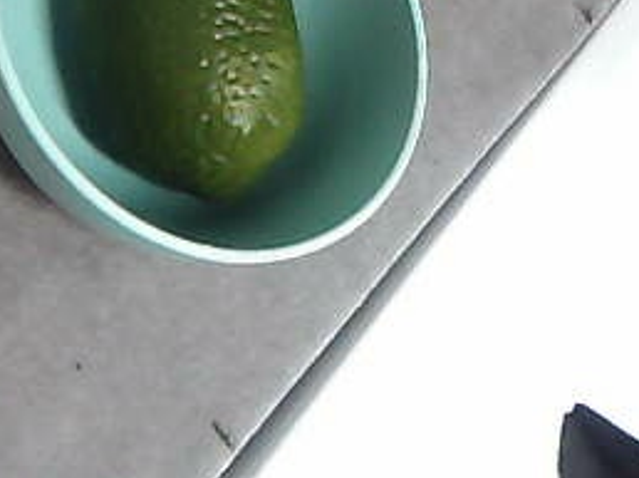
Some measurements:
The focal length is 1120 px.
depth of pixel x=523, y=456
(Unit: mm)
368 mm
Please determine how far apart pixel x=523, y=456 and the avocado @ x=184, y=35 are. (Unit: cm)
19 cm
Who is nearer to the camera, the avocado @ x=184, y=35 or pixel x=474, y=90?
the avocado @ x=184, y=35
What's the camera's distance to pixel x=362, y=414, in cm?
34 cm
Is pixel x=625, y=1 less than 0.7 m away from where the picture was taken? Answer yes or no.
yes
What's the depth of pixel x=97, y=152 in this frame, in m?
0.29 m
